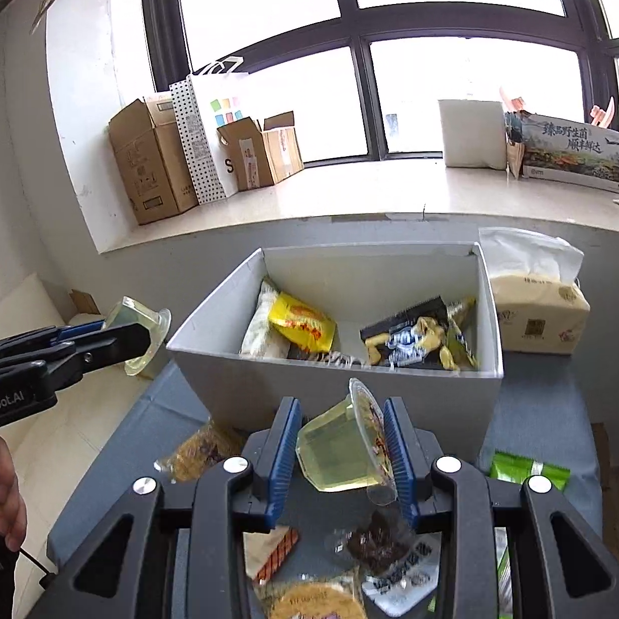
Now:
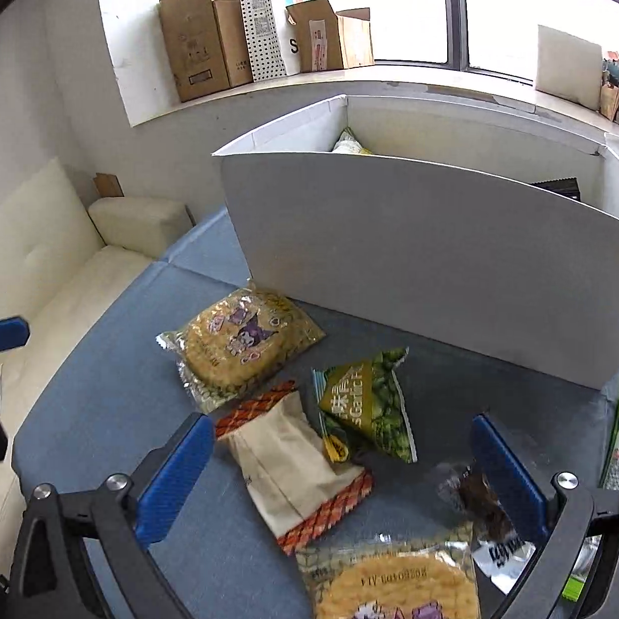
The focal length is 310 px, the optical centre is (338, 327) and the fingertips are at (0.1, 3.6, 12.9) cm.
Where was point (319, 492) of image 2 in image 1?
[268, 546]
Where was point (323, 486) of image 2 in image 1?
[267, 545]
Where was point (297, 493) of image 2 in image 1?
[256, 550]
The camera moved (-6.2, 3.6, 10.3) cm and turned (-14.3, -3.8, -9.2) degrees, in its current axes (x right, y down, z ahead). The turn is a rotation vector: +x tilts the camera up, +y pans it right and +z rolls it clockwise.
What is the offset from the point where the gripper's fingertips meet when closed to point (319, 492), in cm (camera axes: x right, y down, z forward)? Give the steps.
Same point in image 1: (268, 546)
Lens distortion: too large to triangulate
Estimated depth ≈ 13.5 cm
Right of the camera ≈ -0.9 cm
Down from the camera ≈ 8.0 cm
Offset = (right, down, depth) − fingertips = (-0.9, 8.0, 13.5) − (0.1, 3.6, 12.9) = (-1.0, 4.4, 0.6) cm
Between the fingers? no
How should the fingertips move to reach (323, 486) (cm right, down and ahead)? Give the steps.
Same point in image 1: (267, 545)
Lens distortion: too large to triangulate
Estimated depth ≈ 13.7 cm
Right of the camera ≈ -0.7 cm
Down from the camera ≈ 7.8 cm
Offset = (right, down, depth) − fingertips = (-0.7, 7.8, 13.7) − (0.1, 3.6, 12.9) = (-0.8, 4.2, 0.8) cm
Between the fingers? no
